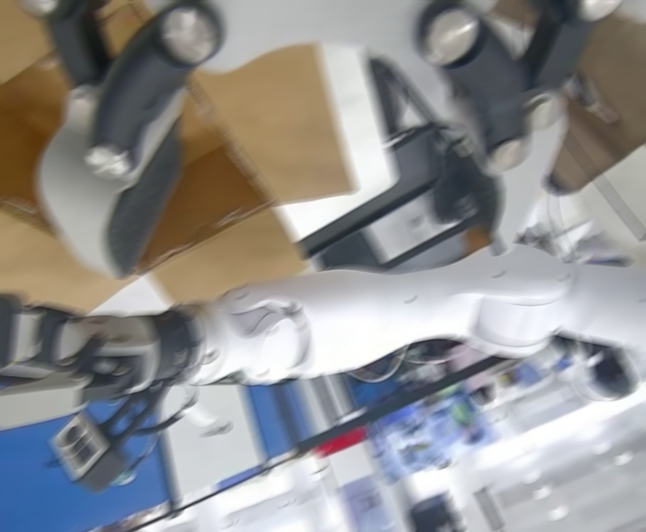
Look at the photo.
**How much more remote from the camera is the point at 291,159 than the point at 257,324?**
That's about 8.5 centimetres.

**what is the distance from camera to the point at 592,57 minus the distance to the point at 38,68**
38.8 centimetres.

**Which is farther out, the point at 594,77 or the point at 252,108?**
The point at 594,77 is farther.

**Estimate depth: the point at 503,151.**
The depth is 8.6 centimetres.

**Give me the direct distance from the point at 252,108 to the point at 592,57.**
81.5 centimetres or so.

